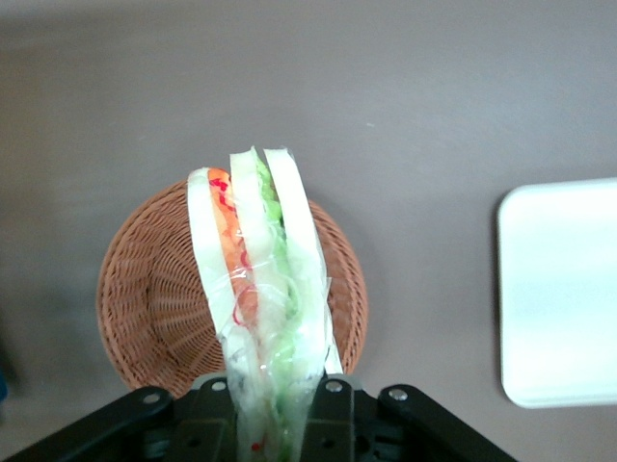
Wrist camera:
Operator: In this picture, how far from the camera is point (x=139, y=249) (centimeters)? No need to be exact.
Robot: Around 42 cm.
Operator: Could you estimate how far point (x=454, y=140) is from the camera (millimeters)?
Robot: Somewhere near 424 mm.
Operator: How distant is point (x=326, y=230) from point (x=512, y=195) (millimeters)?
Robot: roughly 221 mm
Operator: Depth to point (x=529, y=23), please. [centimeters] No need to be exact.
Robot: Around 41 cm.
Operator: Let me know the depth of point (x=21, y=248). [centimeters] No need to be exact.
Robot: Its depth is about 45 cm.
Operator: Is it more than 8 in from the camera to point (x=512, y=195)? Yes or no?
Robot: Yes
